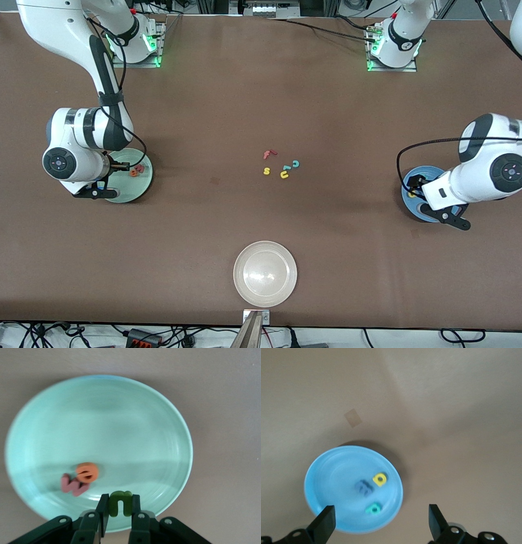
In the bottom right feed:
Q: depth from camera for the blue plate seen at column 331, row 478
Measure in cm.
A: I'd estimate 33.1 cm.
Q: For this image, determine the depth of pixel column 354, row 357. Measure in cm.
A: About 27.4 cm.
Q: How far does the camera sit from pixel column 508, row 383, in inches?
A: Pixel column 508, row 383 sits about 11.3 in away.
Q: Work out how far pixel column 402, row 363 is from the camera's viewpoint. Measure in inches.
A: Close to 10.9 in.
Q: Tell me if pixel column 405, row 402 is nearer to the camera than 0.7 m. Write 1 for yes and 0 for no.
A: 1
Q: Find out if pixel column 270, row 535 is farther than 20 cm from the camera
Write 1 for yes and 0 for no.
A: 1
